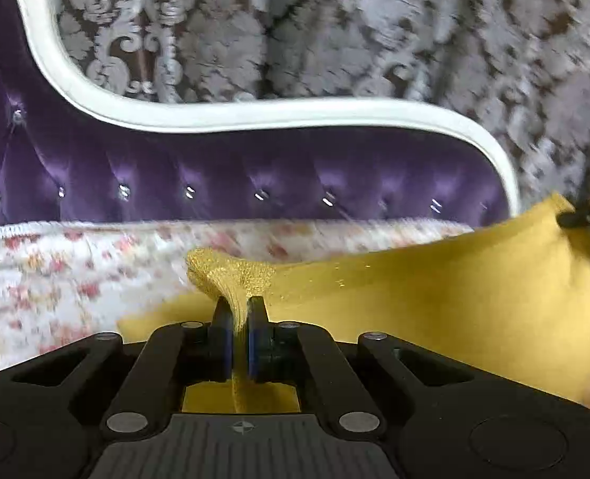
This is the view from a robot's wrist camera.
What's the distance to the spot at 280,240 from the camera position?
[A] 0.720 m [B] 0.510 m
B
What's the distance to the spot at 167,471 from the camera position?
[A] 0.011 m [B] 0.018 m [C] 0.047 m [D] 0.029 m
C
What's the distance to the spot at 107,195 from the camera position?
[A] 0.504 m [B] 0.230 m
A
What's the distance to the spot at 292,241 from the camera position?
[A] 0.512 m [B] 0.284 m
A
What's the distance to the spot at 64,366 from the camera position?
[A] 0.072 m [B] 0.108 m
A
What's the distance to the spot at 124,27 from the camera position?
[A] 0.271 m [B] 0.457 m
B
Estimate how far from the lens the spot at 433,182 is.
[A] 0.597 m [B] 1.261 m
A
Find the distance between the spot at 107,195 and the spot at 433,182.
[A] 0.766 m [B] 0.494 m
B
